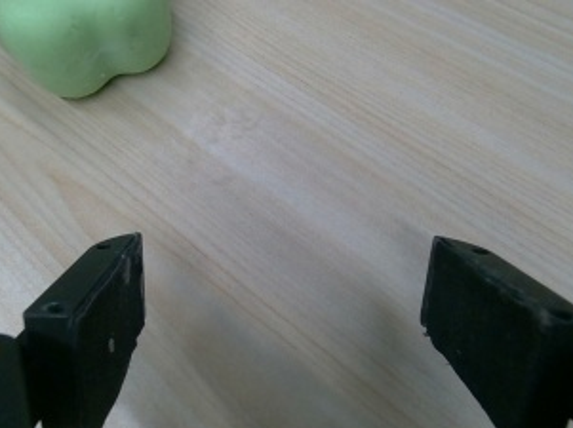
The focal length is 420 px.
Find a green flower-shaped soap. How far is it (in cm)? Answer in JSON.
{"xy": [79, 42], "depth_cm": 12.4}
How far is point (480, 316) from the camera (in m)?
0.075
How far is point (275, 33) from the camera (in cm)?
15.4
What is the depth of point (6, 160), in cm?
14.1
